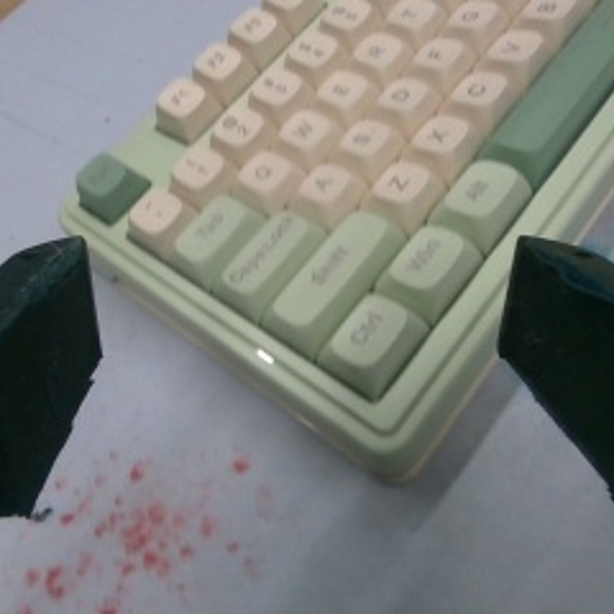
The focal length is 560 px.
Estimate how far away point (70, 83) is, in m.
0.293
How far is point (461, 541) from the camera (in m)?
0.127
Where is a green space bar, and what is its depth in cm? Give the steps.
Location: (541, 129)
Edges: (554, 59), (605, 98)
Size in the image = sqrt((605 - 554)^2 + (98 - 59)^2) = 64 px
Actual size ≈ 1.8 cm
Distance = focal length * actual size / size in the image = 560 * 1.8 / 64 = 15.8 cm
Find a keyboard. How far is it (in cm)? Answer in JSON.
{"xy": [377, 134], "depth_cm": 15.8}
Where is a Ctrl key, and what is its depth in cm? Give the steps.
Location: (372, 349)
Edges: (346, 381), (401, 307)
Size in the image = sqrt((401 - 346)^2 + (381 - 307)^2) = 92 px
Actual size ≈ 2.1 cm
Distance = focal length * actual size / size in the image = 560 * 2.1 / 92 = 12.8 cm
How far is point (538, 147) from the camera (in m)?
0.141
